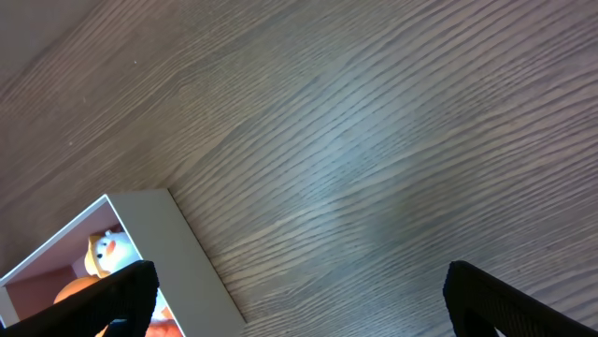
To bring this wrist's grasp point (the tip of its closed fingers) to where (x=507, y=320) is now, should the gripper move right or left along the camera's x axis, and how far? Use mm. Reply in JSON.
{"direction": "right", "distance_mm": 48}

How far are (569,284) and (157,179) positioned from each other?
447 millimetres

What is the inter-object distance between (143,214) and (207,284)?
0.106m

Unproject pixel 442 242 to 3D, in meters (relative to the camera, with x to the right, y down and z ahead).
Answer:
(0.145, 0.075, 0.300)

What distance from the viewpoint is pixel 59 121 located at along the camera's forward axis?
1.394 feet

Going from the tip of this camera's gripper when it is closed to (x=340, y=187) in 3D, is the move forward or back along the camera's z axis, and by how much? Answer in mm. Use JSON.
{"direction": "forward", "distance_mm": 231}

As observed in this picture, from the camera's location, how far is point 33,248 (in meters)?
0.435

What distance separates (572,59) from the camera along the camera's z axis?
274mm

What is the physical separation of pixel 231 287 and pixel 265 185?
0.421ft

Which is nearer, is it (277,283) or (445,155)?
(445,155)

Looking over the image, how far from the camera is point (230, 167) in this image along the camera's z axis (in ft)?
1.174

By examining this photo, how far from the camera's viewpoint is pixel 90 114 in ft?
1.349

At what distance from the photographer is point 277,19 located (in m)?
0.345

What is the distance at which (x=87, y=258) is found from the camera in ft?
1.143

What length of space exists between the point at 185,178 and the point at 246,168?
3.22 inches

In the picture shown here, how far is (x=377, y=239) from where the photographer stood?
1.035ft

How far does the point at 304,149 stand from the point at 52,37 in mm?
404

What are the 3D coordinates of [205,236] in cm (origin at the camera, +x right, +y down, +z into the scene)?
(-11.0, 8.3, 36.6)

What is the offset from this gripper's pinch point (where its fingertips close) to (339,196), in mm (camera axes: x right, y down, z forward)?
(47, -4, 231)

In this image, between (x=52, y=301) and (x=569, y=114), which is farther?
(x=52, y=301)

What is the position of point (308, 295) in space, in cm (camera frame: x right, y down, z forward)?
(1.4, 14.1, 33.3)

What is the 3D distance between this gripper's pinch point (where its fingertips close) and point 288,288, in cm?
26.4

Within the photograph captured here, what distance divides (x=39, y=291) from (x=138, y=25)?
1.148 ft

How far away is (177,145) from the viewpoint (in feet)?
1.234
